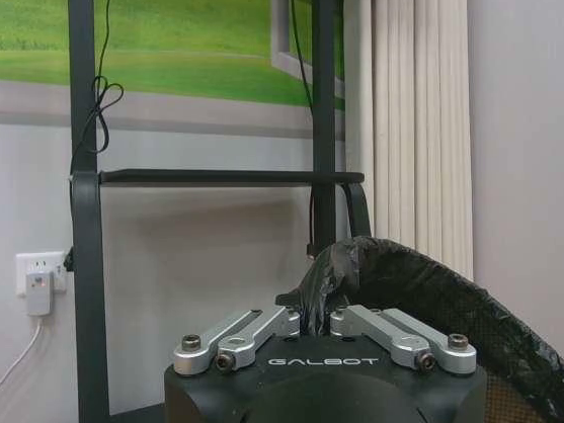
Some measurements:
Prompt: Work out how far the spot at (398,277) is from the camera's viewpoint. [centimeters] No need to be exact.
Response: The camera is 29 cm from the spot at (398,277).

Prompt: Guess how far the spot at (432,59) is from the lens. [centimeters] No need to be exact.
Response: Its depth is about 105 cm.

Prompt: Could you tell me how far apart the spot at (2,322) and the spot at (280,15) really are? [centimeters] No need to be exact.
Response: Roughly 94 cm in a straight line.

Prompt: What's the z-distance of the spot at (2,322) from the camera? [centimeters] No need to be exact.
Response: I'd estimate 80 cm.

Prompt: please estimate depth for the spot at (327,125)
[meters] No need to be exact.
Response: Somewhere near 0.96 m.

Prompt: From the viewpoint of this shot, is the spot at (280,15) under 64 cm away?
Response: No

